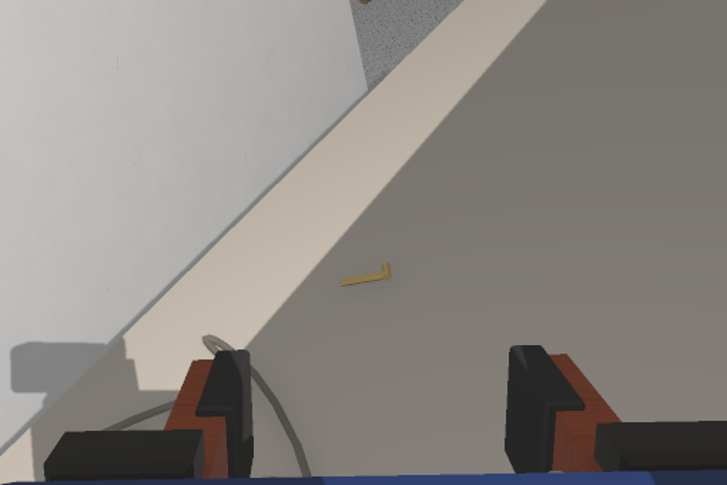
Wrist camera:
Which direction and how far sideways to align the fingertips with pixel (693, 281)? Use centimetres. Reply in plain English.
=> The lateral move that lines the hand up with pixel (693, 281) is 21.0 centimeters right.
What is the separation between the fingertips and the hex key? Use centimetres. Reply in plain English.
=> The gap between the jaw tips and the hex key is about 37.4 centimeters.
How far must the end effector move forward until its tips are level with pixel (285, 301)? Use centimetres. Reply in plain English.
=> Along the tool axis, pixel (285, 301) sits beyond the tool tip by 36.6 centimeters.
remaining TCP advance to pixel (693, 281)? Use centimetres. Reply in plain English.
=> Only counting the approach direction, pixel (693, 281) is forward of the fingertip plane by 30.3 centimeters.
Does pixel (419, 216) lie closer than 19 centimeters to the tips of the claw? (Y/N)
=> N
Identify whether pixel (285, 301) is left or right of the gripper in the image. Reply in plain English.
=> Pixel (285, 301) is positioned to the gripper's left.
